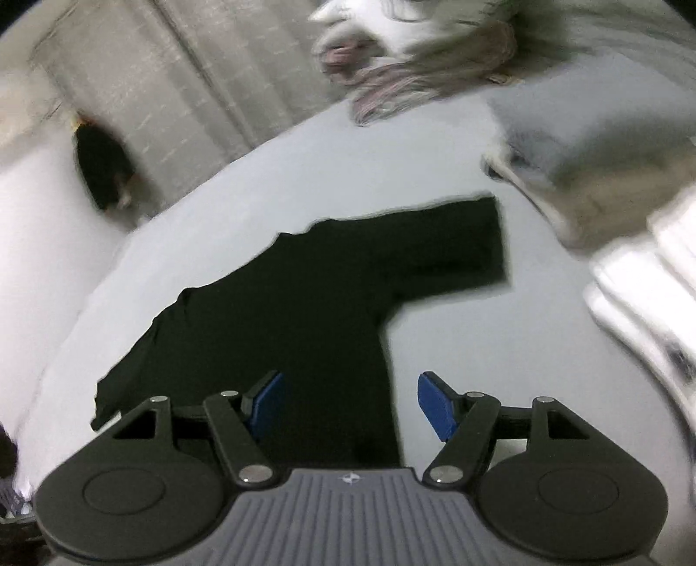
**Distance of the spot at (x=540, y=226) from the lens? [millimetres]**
Around 237 millimetres.

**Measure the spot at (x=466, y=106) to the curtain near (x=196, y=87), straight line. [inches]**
Roughly 85.8 inches.

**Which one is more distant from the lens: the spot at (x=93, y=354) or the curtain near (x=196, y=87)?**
It would be the curtain near (x=196, y=87).

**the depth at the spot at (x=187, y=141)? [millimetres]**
I'd say 2017 millimetres.

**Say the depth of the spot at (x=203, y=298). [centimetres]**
I'd say 43.9 centimetres.

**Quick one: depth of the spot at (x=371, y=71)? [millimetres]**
It's roughly 643 millimetres from the lens.

